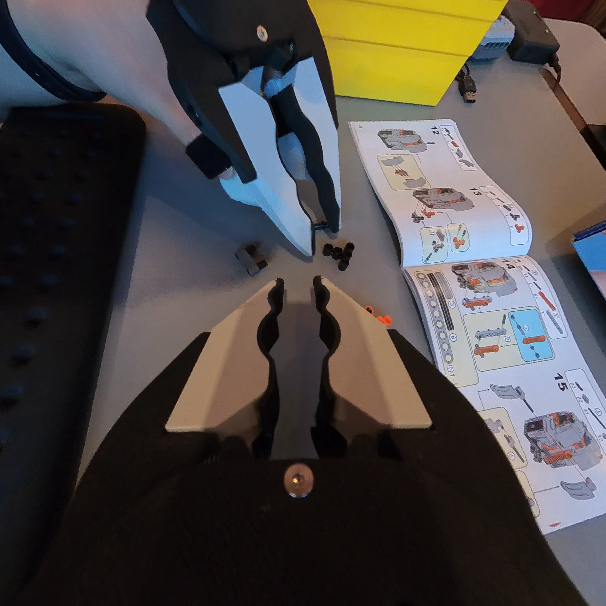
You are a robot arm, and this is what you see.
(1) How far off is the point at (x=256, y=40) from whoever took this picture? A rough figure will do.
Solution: Maybe 5 in.
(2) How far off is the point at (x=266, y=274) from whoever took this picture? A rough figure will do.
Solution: Maybe 8 in.
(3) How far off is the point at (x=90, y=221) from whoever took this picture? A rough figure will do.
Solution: Maybe 7 in.
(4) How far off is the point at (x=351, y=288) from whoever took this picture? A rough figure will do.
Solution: Maybe 8 in.
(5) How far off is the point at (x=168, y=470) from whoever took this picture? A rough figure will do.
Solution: Maybe 2 in.
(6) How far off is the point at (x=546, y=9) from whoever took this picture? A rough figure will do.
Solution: Maybe 69 in.
